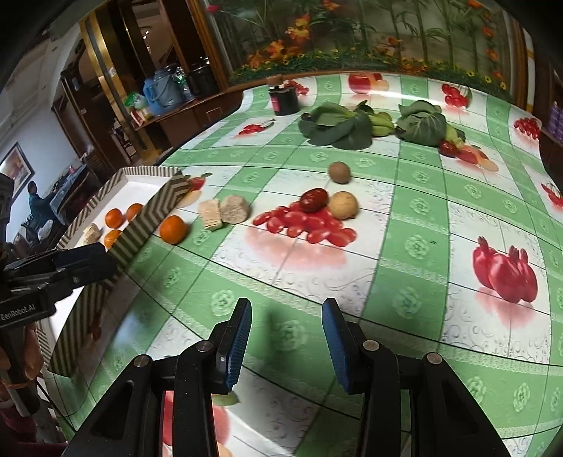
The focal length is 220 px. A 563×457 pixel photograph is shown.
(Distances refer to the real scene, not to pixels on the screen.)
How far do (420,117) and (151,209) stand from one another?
38.3 cm

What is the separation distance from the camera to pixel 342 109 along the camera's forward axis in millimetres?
256

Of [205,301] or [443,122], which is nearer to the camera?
[205,301]

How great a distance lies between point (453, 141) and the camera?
19.5 centimetres

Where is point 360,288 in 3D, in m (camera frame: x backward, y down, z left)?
(-0.140, 0.026, -0.053)

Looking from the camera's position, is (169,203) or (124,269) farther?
(169,203)

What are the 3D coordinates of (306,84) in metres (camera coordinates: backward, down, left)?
(-0.401, -0.392, -0.055)

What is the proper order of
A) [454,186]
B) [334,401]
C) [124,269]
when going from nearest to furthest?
[334,401]
[454,186]
[124,269]

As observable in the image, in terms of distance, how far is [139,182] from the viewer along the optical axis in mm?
329

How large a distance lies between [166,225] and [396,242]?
0.216 metres

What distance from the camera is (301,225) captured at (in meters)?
0.186

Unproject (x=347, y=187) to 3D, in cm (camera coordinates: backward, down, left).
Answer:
(-20.4, -6.3, -6.5)

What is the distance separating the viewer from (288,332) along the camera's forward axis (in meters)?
0.134

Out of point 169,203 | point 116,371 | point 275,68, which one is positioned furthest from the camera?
point 275,68

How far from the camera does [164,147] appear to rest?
1.720 metres

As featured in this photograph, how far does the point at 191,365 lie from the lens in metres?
0.062

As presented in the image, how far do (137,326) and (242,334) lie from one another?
0.139 m

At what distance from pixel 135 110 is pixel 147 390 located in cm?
215.0

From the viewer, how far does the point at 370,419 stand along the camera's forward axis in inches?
1.68

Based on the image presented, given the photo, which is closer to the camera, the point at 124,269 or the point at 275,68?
the point at 124,269

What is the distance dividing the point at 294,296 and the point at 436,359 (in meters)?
0.103

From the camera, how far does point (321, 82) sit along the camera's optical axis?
15.09 inches

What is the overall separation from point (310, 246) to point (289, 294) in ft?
0.144
